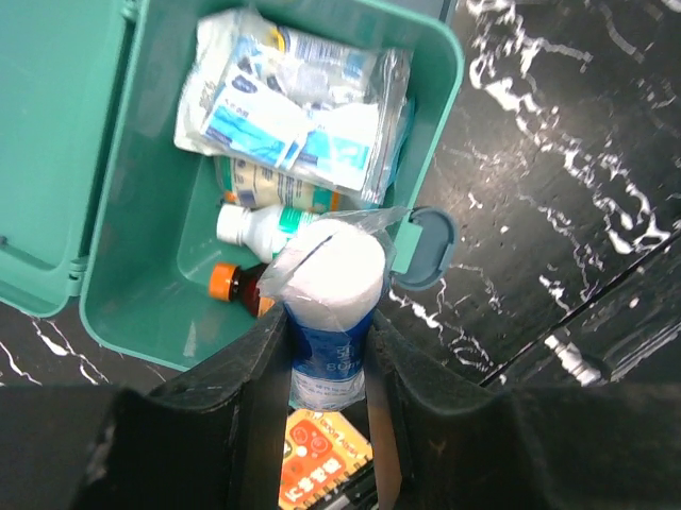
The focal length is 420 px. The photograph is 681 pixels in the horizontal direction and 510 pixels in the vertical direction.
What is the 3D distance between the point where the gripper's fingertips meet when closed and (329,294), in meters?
0.044

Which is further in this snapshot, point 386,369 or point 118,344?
point 118,344

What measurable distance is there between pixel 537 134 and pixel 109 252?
0.315 m

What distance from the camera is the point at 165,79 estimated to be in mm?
234

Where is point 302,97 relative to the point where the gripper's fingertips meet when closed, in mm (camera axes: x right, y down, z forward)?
(-15, -112, 90)

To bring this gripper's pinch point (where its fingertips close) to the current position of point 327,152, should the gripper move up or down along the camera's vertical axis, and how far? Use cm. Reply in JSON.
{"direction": "up", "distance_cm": 8.2}

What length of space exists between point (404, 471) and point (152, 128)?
0.236 m

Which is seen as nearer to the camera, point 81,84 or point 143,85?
point 143,85

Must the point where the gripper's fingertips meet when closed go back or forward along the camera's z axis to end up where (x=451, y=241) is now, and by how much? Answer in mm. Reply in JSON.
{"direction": "forward", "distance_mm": 87}

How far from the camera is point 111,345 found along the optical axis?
9.14 inches

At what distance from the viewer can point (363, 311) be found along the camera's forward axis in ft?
0.368

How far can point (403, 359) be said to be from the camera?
0.302 ft

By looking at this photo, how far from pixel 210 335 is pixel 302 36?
20.3cm

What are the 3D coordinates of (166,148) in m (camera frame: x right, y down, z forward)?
(-0.107, -0.071, 0.268)

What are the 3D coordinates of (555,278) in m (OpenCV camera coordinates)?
(0.188, 0.018, 0.348)

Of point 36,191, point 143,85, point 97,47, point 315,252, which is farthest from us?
point 36,191

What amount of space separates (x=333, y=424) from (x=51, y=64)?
33.5 cm

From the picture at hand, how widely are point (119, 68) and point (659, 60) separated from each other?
0.371m

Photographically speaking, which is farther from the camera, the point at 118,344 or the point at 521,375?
the point at 521,375

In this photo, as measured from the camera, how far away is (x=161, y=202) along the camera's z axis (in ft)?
0.950

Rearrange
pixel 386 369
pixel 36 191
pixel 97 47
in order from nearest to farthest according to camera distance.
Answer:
pixel 386 369, pixel 97 47, pixel 36 191

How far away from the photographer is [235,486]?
0.067 meters

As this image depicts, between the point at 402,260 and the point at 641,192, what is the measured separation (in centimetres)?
24.7

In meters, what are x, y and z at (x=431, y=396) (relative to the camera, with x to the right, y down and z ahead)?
(0.016, 0.023, 0.069)

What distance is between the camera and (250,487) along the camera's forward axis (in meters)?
0.074

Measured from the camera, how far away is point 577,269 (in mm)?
346

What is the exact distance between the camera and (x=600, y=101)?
1.039 feet
